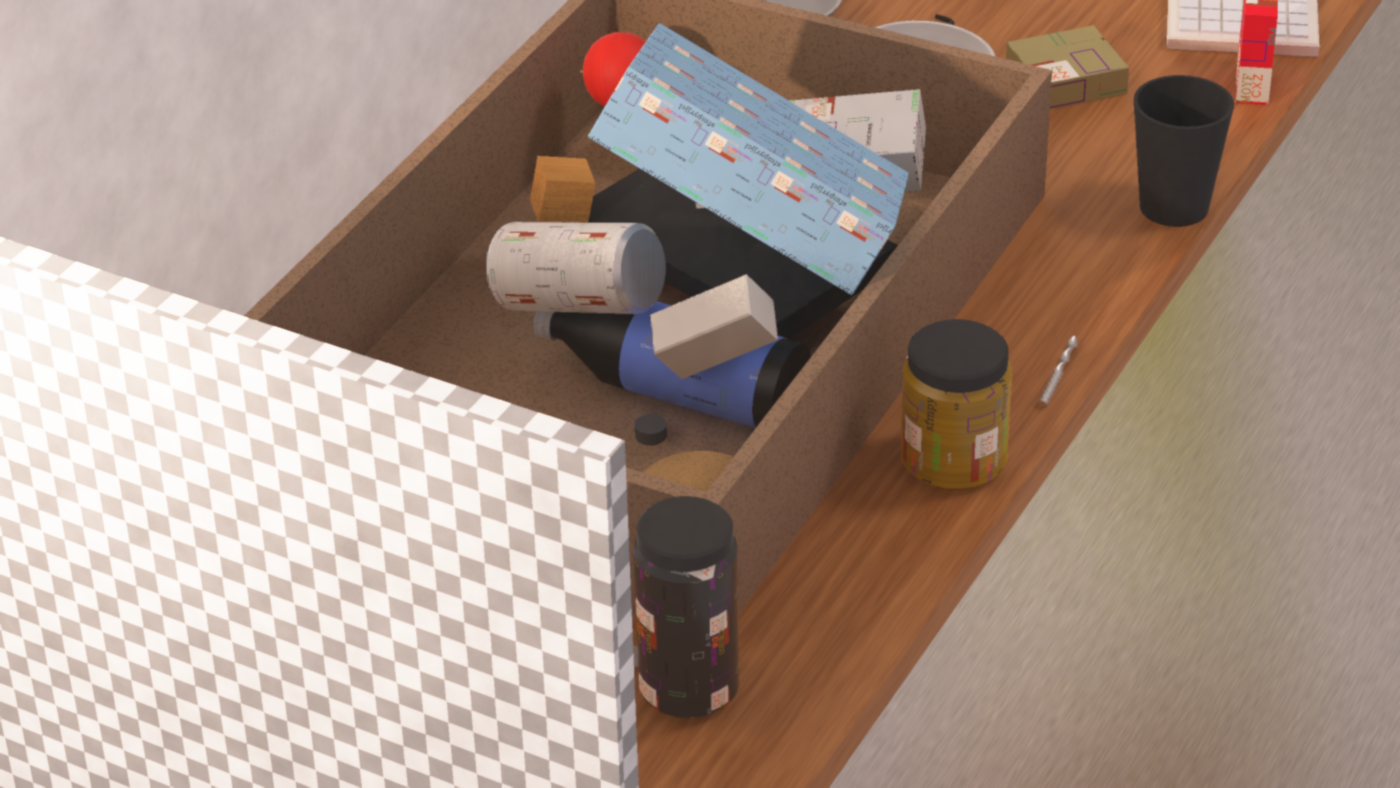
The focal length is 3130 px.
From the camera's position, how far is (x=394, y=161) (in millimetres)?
2923

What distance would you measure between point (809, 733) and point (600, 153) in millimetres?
709

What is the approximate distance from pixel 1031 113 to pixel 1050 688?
891 mm

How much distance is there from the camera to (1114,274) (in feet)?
8.093

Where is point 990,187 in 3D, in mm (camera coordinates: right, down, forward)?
(224, -159, 2417)

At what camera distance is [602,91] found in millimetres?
2514

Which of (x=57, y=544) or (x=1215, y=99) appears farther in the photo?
(x=1215, y=99)

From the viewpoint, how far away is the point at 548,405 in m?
2.341

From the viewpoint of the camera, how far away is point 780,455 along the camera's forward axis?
2.148 m

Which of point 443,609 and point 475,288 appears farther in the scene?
point 475,288

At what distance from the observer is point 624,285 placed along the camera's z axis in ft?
7.430

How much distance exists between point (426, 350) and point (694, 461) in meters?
0.251

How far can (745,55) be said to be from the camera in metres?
2.599

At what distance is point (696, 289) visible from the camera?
237.5 cm

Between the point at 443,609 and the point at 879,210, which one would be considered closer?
the point at 443,609

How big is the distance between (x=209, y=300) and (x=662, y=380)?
0.569 m

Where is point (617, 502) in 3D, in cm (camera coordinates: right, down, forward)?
(-4.2, 5.5, 159.6)
